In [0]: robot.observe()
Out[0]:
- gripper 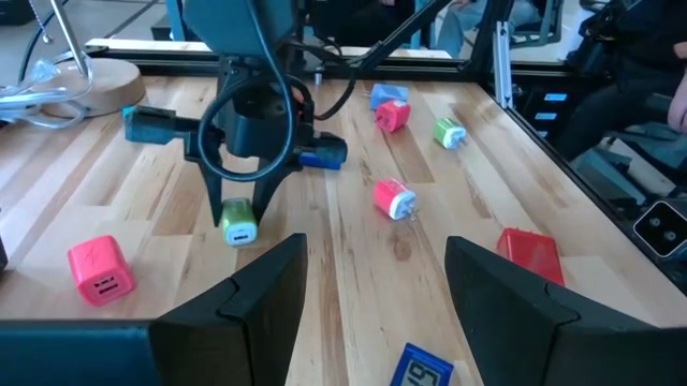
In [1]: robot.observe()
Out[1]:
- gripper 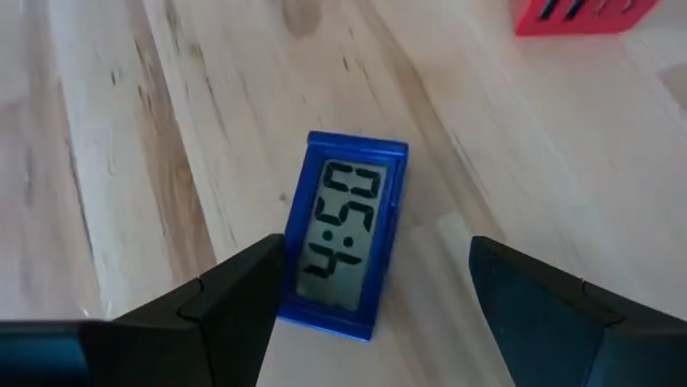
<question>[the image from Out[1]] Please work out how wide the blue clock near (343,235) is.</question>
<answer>Side to side, the width of the blue clock near (343,235) is about 35 mm.</answer>
